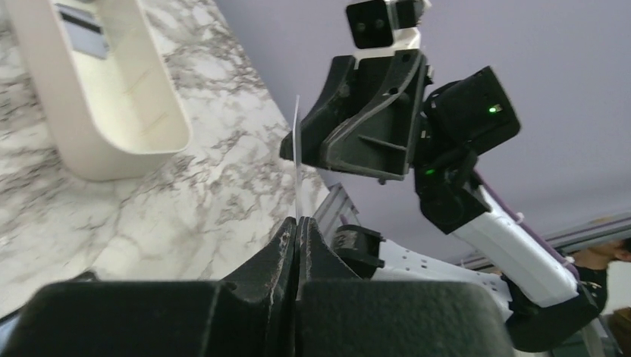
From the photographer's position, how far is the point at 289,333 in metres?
0.064

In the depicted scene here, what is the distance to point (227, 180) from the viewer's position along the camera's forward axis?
0.496m

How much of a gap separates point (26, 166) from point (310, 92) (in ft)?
1.719

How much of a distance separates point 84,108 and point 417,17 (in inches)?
11.61

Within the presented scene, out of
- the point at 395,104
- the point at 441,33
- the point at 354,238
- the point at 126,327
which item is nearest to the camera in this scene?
the point at 126,327

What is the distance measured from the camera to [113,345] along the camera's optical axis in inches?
1.18

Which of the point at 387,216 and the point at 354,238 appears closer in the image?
the point at 354,238

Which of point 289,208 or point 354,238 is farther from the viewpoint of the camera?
point 289,208

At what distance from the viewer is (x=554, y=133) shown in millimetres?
596

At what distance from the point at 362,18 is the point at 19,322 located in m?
0.304

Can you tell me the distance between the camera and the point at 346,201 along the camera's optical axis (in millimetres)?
797

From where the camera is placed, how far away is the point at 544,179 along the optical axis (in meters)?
0.630

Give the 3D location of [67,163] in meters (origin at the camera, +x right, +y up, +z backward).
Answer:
(-0.238, 0.014, -0.313)

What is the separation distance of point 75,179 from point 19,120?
6.8cm

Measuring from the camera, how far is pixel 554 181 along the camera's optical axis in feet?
2.054

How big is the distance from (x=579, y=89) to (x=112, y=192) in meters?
0.721

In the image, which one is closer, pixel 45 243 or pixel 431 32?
pixel 45 243

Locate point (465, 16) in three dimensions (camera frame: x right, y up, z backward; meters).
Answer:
(0.261, 0.282, -0.569)

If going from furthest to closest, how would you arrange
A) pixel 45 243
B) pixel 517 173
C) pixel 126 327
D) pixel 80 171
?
pixel 517 173
pixel 80 171
pixel 45 243
pixel 126 327

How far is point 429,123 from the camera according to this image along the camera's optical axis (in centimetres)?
32.2

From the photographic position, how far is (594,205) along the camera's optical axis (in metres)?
0.620

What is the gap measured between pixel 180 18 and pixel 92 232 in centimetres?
40.7

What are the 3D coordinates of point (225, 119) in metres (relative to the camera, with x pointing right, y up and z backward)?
(-0.150, 0.099, -0.551)
